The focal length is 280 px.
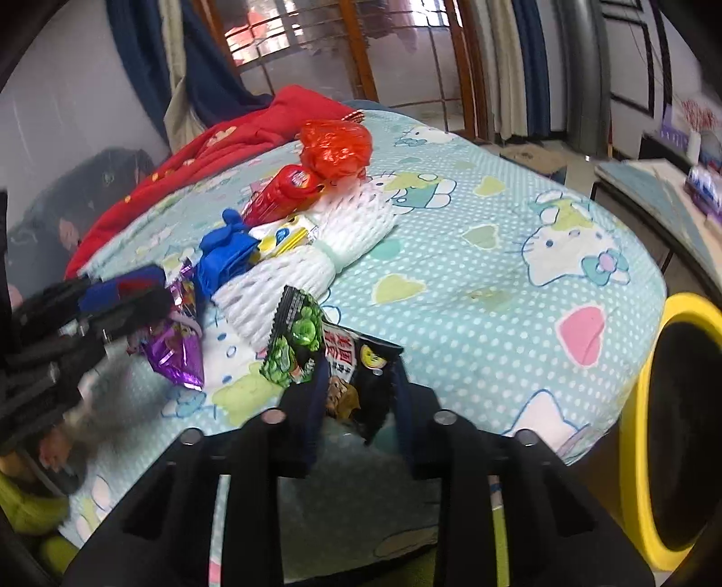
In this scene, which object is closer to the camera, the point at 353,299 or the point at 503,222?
the point at 353,299

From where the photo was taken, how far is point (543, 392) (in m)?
0.10

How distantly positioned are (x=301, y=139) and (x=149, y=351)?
6.82 inches

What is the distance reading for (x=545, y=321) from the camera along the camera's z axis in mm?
113

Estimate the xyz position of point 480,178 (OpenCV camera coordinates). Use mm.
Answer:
(117, -114, 232)

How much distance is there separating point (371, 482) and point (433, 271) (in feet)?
0.40

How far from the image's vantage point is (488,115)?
155.2 centimetres

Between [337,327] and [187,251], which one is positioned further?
[187,251]

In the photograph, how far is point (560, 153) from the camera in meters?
1.44

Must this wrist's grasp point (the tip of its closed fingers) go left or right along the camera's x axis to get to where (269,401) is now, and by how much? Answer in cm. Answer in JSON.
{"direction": "left", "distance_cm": 4.5}

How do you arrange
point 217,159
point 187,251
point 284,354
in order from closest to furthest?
point 284,354
point 187,251
point 217,159

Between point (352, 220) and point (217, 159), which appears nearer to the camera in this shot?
point (352, 220)

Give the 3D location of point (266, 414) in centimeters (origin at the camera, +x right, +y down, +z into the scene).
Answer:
(-2.8, 3.7, 7.7)

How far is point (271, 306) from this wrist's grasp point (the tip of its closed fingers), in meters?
0.06

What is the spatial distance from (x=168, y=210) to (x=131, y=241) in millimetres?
106

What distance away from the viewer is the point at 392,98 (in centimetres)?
153.6

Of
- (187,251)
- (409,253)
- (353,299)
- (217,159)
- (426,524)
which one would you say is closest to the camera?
(426,524)

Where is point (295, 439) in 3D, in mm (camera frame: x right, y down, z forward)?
(-18, 42, 72)

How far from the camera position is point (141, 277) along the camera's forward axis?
0.398 ft

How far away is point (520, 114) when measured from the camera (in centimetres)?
136.0

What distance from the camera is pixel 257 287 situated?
0.14m

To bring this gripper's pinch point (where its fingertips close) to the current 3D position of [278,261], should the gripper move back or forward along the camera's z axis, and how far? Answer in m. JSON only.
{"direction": "forward", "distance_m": 0.020}

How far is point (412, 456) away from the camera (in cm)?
6.7

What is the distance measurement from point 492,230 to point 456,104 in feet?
6.84

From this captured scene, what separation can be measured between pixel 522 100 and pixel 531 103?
10.1cm

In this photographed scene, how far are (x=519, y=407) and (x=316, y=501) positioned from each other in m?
0.09

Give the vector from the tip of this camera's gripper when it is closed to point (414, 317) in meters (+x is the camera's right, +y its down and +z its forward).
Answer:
(0.027, -0.026, 0.009)
